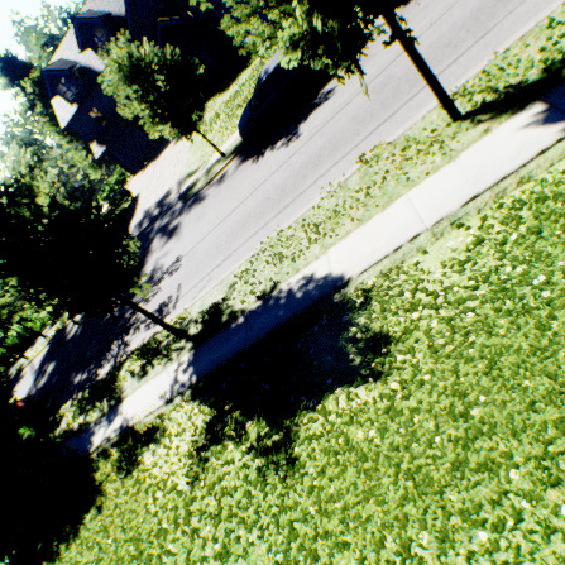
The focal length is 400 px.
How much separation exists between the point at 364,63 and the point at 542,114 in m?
8.24

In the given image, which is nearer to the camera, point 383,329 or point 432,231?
point 383,329

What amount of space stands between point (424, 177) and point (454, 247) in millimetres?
1876

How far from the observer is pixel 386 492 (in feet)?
13.4

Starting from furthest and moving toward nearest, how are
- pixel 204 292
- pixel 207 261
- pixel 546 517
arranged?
pixel 207 261 → pixel 204 292 → pixel 546 517

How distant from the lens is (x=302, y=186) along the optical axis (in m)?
10.8

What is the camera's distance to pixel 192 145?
2618 centimetres

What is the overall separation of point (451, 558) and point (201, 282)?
9.87 m

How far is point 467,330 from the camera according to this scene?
4627 mm

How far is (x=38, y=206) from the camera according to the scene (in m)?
8.42

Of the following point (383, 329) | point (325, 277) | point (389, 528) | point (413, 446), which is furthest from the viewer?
point (325, 277)

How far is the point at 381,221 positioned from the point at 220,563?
5.66 meters

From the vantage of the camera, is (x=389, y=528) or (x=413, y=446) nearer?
(x=389, y=528)

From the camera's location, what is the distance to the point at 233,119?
74.6ft

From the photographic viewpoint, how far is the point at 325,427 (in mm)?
5251

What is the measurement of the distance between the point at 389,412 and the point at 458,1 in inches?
426

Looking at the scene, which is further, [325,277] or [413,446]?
[325,277]

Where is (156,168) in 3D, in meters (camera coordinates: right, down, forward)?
(-9.72, -8.68, 30.30)

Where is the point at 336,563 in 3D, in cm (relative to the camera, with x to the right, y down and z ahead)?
(51, 269, 392)

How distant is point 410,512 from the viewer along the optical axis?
3785mm

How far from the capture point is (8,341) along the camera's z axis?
3029 cm

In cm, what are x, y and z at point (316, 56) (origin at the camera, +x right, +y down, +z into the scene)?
(52, -357, 641)

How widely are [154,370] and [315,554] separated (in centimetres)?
740
